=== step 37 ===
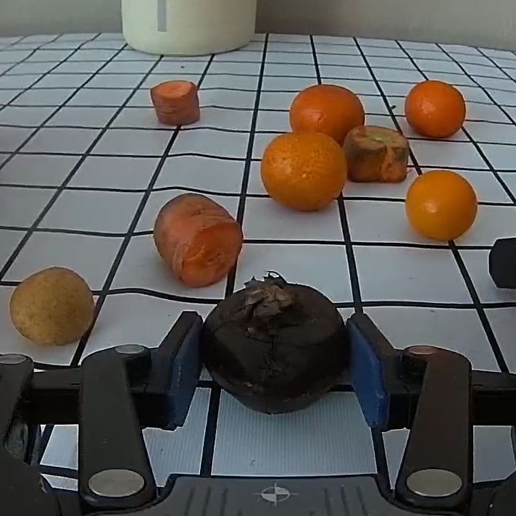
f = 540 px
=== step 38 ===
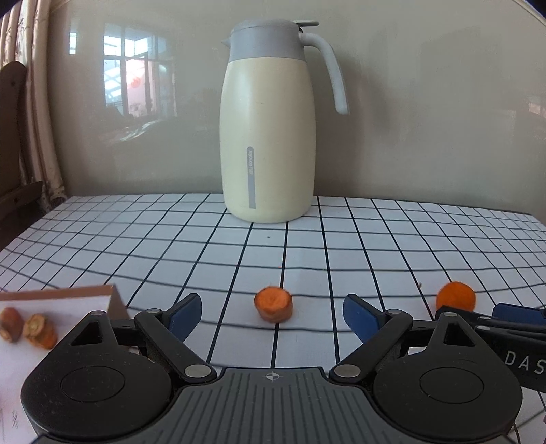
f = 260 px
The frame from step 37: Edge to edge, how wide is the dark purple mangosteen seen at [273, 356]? 1.4 inches
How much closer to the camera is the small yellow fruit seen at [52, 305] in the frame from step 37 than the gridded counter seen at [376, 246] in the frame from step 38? 5.3 inches
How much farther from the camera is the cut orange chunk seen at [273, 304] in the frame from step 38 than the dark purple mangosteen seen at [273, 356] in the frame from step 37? 2.4 inches
